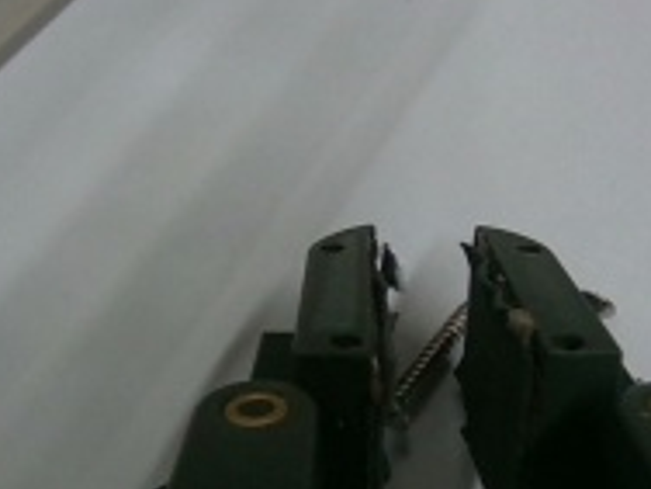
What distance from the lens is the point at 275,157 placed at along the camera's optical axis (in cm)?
12.7

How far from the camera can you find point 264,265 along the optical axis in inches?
4.63

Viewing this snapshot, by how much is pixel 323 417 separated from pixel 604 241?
0.07m

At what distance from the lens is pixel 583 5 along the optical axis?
5.86 inches

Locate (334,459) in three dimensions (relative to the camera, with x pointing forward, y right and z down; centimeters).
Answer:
(7.7, 0.1, 2.2)

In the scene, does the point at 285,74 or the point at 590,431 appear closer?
the point at 590,431

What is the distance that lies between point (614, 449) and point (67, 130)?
10.0cm

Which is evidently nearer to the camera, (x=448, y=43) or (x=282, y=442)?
(x=282, y=442)

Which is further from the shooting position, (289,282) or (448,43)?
(448,43)

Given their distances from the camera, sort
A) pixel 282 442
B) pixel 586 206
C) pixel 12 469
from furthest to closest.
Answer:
pixel 586 206 > pixel 12 469 > pixel 282 442

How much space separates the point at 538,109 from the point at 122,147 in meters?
0.07

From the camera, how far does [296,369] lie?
0.07 metres

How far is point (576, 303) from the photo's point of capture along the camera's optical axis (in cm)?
7.9

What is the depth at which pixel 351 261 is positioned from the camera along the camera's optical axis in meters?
0.09

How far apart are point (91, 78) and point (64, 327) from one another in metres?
0.05

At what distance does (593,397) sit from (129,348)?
0.219ft

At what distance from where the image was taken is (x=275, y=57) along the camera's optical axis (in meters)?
0.14

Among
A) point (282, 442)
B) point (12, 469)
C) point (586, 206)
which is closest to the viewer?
point (282, 442)

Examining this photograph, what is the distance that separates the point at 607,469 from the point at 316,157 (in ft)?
0.24

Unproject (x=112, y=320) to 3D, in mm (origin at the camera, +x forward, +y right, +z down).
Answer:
(112, -31, 11)

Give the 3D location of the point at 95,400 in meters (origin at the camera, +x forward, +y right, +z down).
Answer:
(0.106, -0.032, 0.022)

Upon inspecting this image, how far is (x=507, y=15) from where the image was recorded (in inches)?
5.76

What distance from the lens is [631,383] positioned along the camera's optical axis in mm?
73
